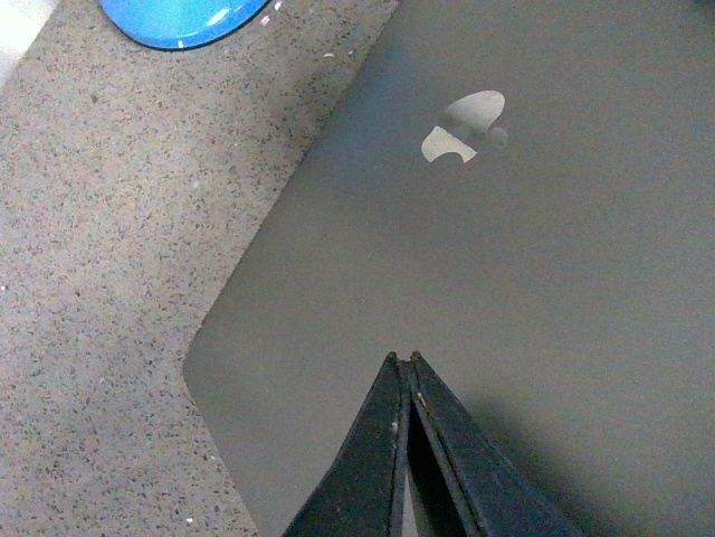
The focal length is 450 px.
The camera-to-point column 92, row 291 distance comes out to 25.8 centimeters.
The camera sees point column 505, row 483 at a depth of 6.4 centimeters.
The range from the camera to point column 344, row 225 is 22.5 centimeters.
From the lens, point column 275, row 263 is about 23.0 centimeters away.
